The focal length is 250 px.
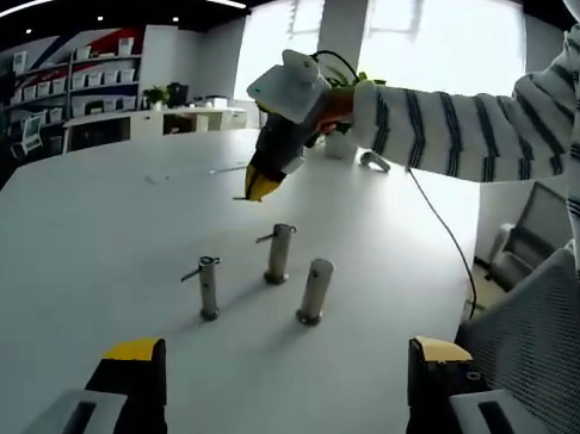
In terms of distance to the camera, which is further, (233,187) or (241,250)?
(233,187)

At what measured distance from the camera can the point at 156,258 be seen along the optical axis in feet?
0.89

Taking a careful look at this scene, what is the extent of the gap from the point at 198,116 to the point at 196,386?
3816 mm

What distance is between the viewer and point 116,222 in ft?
1.06

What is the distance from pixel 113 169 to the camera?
534 mm

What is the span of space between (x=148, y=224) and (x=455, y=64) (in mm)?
2732

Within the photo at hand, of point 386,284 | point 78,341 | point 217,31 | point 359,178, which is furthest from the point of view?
point 217,31

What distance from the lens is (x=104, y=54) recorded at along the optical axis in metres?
2.97

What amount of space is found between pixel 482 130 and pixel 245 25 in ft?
15.48

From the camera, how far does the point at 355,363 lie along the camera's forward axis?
188mm

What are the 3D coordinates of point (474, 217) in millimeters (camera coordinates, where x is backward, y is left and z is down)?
(-638, -574, -8)

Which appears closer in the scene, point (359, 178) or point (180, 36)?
point (359, 178)

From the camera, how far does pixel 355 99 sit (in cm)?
27.0

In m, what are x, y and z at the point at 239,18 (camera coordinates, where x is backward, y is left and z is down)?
(-3.509, 0.883, -3.657)

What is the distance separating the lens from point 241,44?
3.63 meters

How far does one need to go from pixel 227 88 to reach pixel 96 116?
2412mm

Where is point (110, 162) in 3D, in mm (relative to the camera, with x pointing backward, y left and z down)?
(-585, 514, -166)

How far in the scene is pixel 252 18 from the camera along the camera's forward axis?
10.979 feet

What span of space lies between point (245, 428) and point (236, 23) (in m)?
5.16

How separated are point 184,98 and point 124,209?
3.63 metres

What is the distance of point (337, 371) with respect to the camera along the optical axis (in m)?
0.18

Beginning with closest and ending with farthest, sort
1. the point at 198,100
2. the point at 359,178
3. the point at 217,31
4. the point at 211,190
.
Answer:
the point at 211,190
the point at 359,178
the point at 198,100
the point at 217,31

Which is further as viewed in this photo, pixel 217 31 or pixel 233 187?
pixel 217 31
